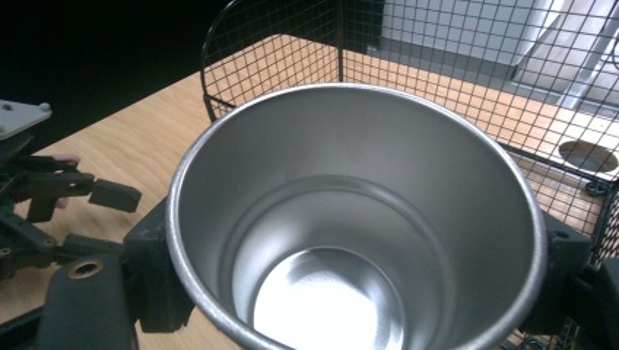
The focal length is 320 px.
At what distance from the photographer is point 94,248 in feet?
0.74

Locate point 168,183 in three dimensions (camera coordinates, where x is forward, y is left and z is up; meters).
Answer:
(0.358, 0.159, -0.010)

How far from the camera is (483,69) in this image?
5.167 ft

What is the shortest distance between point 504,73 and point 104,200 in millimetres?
1761

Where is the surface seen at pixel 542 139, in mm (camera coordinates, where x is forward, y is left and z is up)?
(347, -257, 39)

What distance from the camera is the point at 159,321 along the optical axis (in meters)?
0.07

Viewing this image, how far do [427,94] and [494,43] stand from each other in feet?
4.69

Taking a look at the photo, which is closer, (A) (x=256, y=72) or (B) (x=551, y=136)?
(B) (x=551, y=136)

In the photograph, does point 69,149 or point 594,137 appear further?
point 69,149

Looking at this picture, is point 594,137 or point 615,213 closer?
point 615,213

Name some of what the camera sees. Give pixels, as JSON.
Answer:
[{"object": "shiny metal cup", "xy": [351, 219]}]

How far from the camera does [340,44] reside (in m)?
0.41

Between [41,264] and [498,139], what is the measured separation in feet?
1.42

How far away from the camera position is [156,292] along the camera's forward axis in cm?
6.7

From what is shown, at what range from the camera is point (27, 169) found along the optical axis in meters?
0.26

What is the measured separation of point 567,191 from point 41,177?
1.524ft

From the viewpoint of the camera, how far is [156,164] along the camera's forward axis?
1.261 ft

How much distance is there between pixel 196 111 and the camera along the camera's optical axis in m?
0.46
